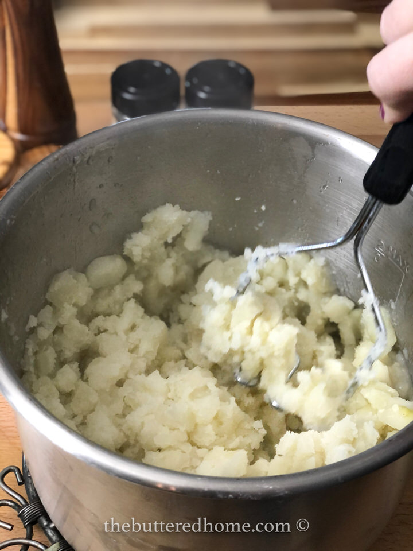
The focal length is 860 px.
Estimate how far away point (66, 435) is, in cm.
32.4
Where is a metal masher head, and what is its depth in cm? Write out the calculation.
Location: (372, 299)
Endpoints: (279, 407), (370, 196)
Span in the image = √((370 − 279)² + (407 − 196)²) = 230 px
Physical span ≈ 11.3 cm
Distance = focal length × physical span ÷ span in the image = 860 × 11.3 ÷ 230 = 42.3 cm
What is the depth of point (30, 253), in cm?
41.2
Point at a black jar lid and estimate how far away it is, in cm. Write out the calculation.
Location: (219, 85)
Endpoints: (185, 84), (253, 86)
Span in the image = √((253 − 185)² + (86 − 84)²) = 68 px
Physical span ≈ 4.4 cm
Distance = focal length × physical span ÷ span in the image = 860 × 4.4 ÷ 68 = 55.6 cm
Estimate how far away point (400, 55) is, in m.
0.348
